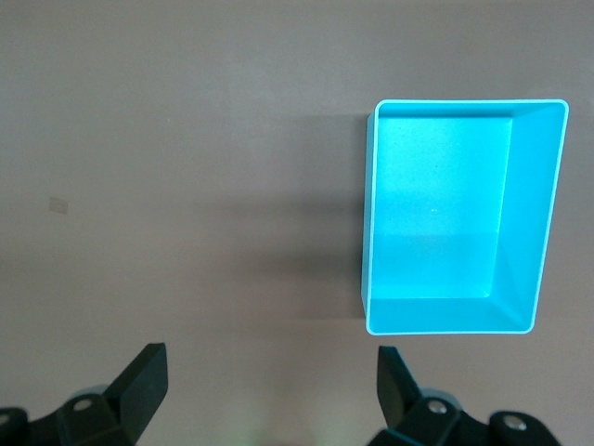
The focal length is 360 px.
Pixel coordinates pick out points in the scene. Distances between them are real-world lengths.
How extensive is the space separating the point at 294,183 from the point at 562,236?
1.461 ft

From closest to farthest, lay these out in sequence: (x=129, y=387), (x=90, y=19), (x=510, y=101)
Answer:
(x=129, y=387), (x=510, y=101), (x=90, y=19)

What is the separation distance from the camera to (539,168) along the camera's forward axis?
1.591 feet

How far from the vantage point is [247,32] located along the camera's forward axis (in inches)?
20.12

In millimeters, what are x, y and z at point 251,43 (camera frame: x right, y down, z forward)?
(-68, -261, 514)

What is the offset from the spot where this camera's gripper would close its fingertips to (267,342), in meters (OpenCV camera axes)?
(-0.044, 0.146, 0.462)

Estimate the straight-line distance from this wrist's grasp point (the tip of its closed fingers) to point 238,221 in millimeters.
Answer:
426

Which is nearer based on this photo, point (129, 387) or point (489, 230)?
point (129, 387)

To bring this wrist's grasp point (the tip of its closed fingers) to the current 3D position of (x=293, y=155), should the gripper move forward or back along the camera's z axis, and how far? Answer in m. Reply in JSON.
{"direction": "forward", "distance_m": 0.387}

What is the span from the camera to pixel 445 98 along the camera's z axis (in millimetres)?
532

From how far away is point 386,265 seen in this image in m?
0.591

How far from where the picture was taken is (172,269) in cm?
59.5

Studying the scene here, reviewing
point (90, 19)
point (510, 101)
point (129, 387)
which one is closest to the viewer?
point (129, 387)

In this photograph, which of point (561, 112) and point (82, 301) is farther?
point (82, 301)

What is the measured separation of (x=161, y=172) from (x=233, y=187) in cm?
11.3

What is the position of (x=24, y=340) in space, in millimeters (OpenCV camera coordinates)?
(-483, 204, 625)

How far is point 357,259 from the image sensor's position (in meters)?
0.590

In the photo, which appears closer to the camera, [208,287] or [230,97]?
[230,97]

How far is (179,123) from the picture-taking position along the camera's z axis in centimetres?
54.0

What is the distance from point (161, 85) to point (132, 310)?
14.68 inches

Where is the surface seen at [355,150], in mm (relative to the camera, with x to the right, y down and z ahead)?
(87, -112, 549)

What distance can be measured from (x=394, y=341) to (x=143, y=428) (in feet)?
1.847

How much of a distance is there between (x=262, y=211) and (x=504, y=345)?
19.02 inches

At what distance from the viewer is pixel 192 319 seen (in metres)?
0.616

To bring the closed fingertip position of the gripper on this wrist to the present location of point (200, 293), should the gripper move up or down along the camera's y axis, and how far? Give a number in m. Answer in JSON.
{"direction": "down", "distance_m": 0.056}

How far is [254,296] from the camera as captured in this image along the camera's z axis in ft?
1.988

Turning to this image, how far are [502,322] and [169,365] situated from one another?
0.553 meters
